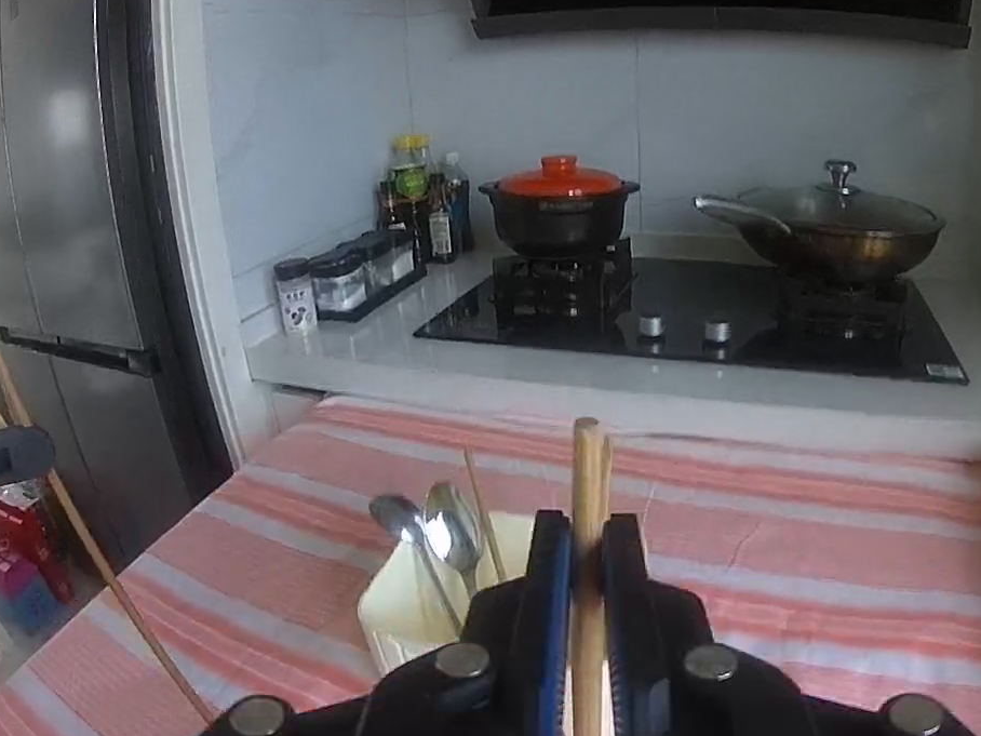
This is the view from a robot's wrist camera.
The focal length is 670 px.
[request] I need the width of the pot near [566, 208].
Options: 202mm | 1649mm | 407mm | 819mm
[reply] 202mm
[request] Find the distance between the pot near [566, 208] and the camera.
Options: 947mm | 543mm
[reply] 947mm
